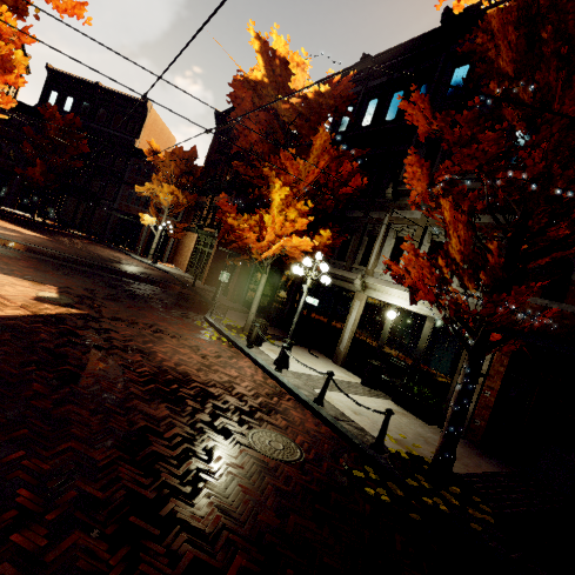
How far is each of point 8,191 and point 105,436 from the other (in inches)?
1562

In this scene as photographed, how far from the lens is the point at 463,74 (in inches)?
543

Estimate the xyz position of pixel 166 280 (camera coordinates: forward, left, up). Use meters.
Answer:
(23.80, 7.68, 0.47)

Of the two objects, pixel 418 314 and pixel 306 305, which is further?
pixel 306 305

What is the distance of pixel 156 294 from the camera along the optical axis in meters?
17.6

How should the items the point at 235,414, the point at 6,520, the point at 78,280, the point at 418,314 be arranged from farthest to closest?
the point at 78,280
the point at 418,314
the point at 235,414
the point at 6,520

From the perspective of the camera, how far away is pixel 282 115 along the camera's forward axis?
43.6ft

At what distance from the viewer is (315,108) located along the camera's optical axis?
11.8m

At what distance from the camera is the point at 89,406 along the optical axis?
5748mm

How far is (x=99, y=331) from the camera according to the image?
30.9 feet

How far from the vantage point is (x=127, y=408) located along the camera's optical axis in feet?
20.0

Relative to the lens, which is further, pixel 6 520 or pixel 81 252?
pixel 81 252

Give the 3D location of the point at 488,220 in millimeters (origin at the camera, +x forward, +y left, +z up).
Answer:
(11430, -6109, 2046)

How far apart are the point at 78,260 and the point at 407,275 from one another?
1791cm

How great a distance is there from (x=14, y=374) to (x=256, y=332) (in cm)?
788

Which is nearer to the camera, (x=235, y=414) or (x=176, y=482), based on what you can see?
(x=176, y=482)

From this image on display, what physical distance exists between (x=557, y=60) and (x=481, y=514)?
285 inches

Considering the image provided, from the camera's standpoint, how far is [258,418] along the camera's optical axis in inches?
297

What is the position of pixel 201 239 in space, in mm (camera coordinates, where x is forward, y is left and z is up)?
(31179, 7157, 4038)

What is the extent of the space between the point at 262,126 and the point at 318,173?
2.73 metres

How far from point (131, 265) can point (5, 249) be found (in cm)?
1000

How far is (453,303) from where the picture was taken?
658cm

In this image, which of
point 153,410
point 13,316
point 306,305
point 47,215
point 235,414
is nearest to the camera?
point 153,410
